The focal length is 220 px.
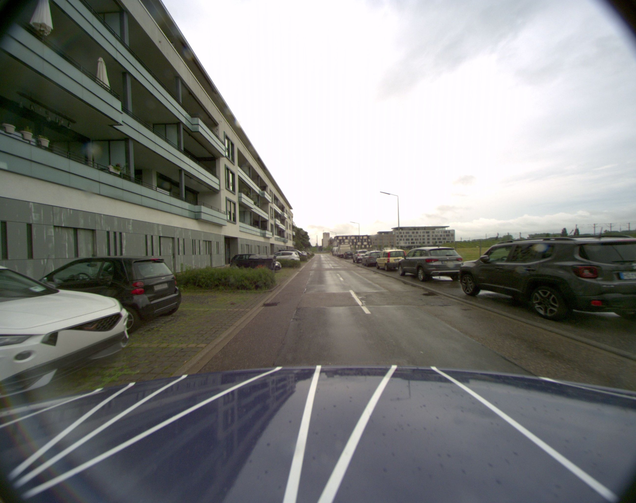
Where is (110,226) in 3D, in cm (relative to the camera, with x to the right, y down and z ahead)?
(-1005, -131, 1073)

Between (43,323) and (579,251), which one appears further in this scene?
(579,251)

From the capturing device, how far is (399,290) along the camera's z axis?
30.2 feet

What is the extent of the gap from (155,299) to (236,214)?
77.3ft

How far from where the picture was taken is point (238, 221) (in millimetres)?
27325

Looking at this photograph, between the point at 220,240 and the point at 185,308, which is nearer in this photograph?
the point at 185,308

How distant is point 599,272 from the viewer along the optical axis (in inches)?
155

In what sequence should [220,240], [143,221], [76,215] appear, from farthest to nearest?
[220,240] > [143,221] > [76,215]

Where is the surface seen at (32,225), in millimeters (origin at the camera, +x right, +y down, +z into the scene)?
(-10060, -991, 7833)

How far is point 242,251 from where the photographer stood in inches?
1136

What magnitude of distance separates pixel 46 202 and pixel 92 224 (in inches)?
70.0

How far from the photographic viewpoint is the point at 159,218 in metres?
14.0

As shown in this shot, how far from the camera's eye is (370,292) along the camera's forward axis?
359 inches

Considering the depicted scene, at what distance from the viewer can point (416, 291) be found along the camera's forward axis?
9.06 m

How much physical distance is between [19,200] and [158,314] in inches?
300

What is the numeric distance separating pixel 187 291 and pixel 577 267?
11.5m

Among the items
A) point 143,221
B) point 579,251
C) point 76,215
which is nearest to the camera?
point 579,251

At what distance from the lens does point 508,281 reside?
17.8ft

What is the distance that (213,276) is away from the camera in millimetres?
9368

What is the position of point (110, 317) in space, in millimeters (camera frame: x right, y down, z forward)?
(-3037, 928, 3252)

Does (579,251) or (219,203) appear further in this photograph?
(219,203)

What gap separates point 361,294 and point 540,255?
5166 millimetres

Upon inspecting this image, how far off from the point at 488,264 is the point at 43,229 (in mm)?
14819
